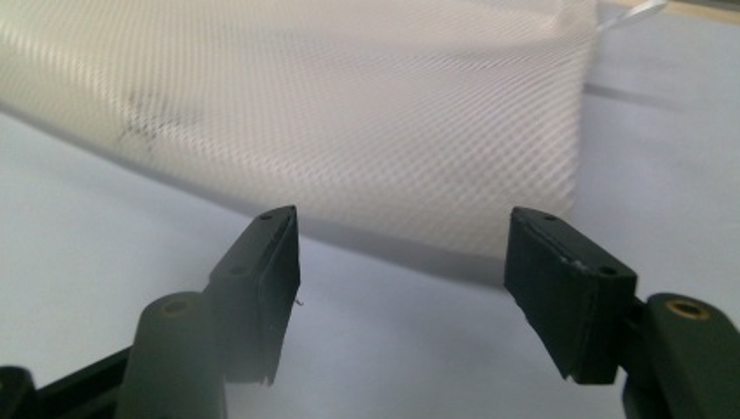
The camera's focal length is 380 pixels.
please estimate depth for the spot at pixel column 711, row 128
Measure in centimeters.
20.0
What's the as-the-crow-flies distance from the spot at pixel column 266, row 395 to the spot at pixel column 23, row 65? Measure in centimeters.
22.5
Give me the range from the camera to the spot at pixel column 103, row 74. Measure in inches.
7.9
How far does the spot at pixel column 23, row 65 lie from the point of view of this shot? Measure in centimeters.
20.8
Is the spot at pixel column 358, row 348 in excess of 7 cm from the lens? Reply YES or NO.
YES.
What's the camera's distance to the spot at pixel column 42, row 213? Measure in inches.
7.1
